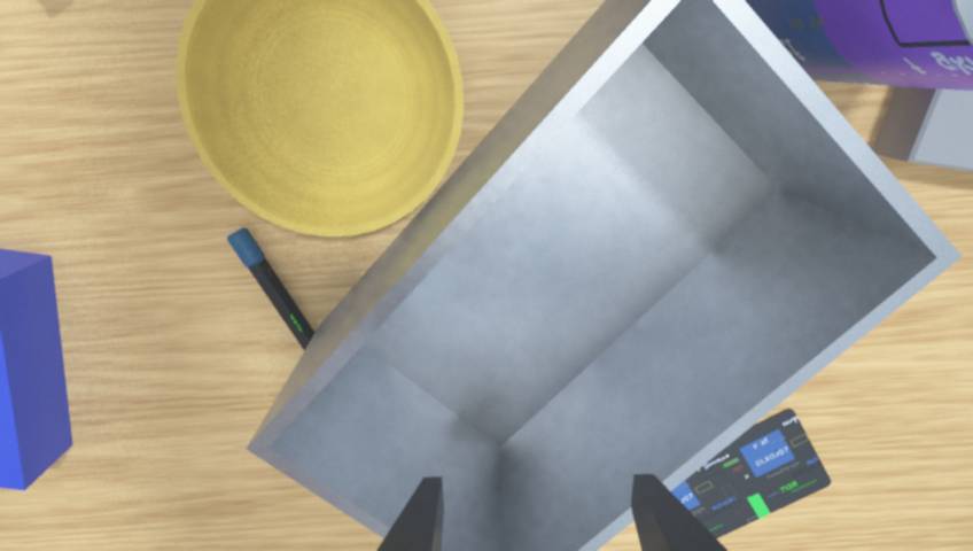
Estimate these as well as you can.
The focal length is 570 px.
How far does the TCP still need to travel forward to reach the level of the bin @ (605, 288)? Use inches. Format: JSON
Answer: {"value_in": 5.0}
In the wrist view, how should the gripper be shifted to sit in line with the bowl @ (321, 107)? Use inches. Format: JSON Positive means right and up.
Answer: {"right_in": -2.9, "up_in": 2.7}
In the left-right direction, how far is the card from the fingers? Use inches. Format: JSON Count right as positive.
Answer: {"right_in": 4.8}
Please report the distance between the fingertips and the pencil. Use inches. Format: JSON
Answer: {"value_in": 6.1}
Please report the distance between the fingertips and point (823, 451). Use inches. Format: JSON
Answer: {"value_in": 8.7}
What distance is point (382, 369) from the robot's fingertips? Use inches. Format: JSON
Answer: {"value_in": 5.4}
Is the bowl still farther away than 3 inches along the line the tool tip is pointing? Format: JSON
Answer: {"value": true}
Distance, please: fingertips to point (563, 364). Use inches. Format: JSON
Answer: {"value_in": 5.3}
